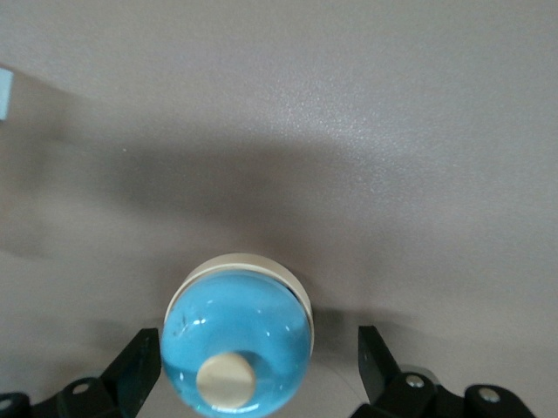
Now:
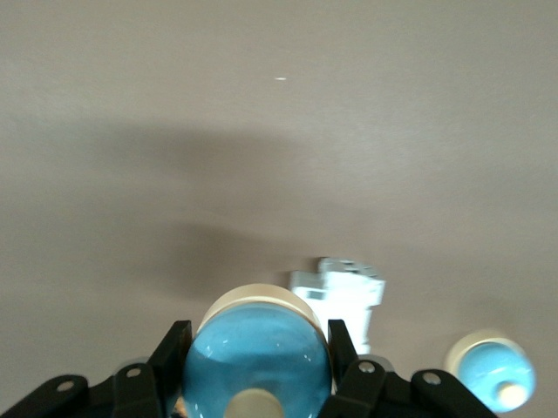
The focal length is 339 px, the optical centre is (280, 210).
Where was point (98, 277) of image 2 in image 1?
out of view
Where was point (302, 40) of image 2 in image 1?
out of view
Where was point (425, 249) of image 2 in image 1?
[123, 50]
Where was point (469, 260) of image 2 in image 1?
[217, 90]
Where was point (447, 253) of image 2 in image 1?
[170, 67]
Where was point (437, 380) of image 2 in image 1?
on the gripper
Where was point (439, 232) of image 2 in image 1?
[153, 13]
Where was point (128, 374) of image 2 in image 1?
on the gripper
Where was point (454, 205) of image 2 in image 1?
out of view
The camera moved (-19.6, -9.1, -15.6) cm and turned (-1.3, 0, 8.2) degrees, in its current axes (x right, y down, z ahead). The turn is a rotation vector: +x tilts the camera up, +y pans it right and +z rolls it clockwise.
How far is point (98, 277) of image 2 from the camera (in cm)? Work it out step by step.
Same point in image 1: out of view, so can't triangulate
Depth by eye ≈ 29.2 cm
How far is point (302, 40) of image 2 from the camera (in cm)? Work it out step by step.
Same point in image 1: out of view, so can't triangulate
Depth by eye ≈ 25.7 cm
